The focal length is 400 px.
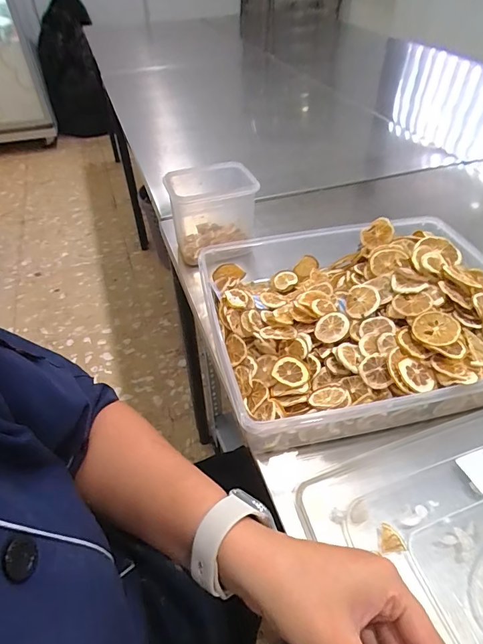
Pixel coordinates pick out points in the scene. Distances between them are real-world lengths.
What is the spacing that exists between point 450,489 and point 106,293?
5.128ft

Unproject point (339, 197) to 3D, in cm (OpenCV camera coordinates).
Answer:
(18.6, -23.7, 75.4)

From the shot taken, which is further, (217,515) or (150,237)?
(150,237)

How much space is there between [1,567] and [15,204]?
2433 mm

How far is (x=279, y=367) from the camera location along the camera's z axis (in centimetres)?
42.8

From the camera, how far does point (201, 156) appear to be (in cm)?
110.2

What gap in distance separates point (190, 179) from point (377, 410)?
0.419m

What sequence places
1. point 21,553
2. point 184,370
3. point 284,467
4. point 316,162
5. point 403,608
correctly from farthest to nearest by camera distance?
point 184,370 → point 316,162 → point 284,467 → point 403,608 → point 21,553

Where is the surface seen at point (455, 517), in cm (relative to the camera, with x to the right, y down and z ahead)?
(18.5, 16.8, 34.1)

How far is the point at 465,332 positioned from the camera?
41.5 cm

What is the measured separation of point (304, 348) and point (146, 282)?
141.8 centimetres

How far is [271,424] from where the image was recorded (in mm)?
348

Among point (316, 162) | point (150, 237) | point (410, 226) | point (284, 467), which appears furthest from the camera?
point (150, 237)

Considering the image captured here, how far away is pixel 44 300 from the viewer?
66.55 inches

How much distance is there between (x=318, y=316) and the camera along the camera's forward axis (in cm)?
47.4

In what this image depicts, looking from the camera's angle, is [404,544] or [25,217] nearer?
[404,544]

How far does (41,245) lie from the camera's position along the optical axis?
1925 millimetres

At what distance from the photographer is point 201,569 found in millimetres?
262

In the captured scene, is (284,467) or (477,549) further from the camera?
(284,467)

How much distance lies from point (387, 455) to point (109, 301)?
1.473m

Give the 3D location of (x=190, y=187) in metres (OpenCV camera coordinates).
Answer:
(-0.078, -0.205, 0.605)

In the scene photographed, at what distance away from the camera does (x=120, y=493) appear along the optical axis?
31.2 centimetres

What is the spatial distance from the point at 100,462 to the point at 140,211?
4.975 ft
